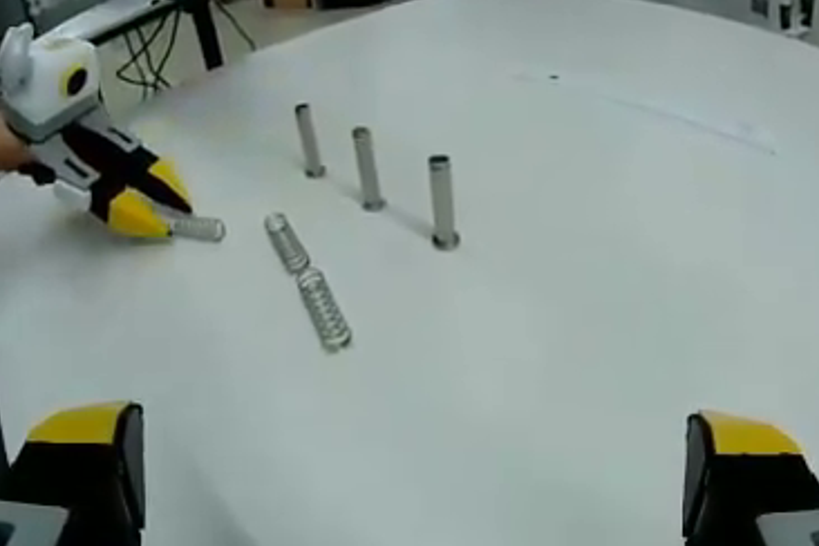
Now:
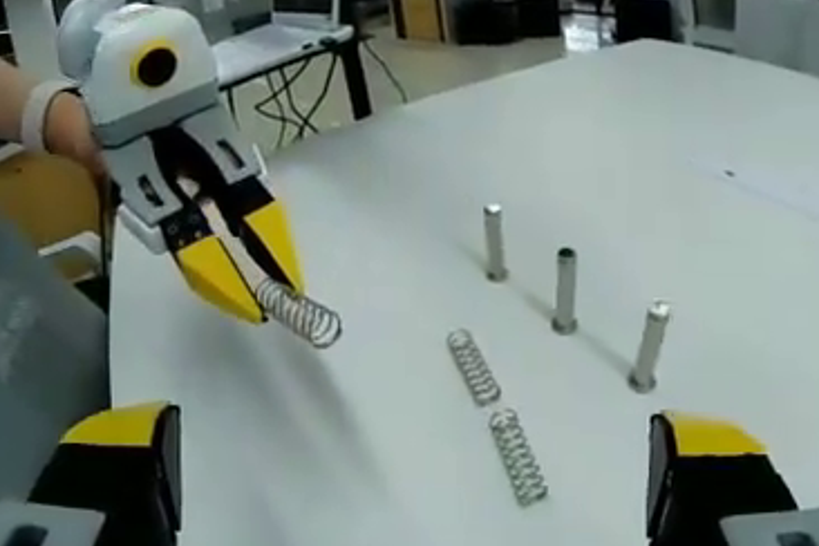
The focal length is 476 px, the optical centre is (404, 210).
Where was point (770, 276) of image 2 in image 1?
[591, 155]
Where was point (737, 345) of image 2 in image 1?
[551, 210]
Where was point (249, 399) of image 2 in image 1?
[103, 303]
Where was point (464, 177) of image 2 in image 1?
[300, 104]
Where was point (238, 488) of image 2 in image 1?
[94, 378]
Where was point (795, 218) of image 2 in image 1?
[623, 110]
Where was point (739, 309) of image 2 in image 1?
[555, 182]
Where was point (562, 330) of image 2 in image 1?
[377, 209]
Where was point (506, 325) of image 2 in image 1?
[326, 211]
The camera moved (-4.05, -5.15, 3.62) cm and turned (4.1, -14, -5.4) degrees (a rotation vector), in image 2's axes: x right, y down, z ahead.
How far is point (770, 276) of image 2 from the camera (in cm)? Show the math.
Same point in image 1: (591, 155)
Lens distortion: too large to triangulate
Depth ~ 27.5 cm
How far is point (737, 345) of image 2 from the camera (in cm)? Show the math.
Same point in image 1: (551, 210)
Lens distortion: too large to triangulate
Depth ~ 23.5 cm
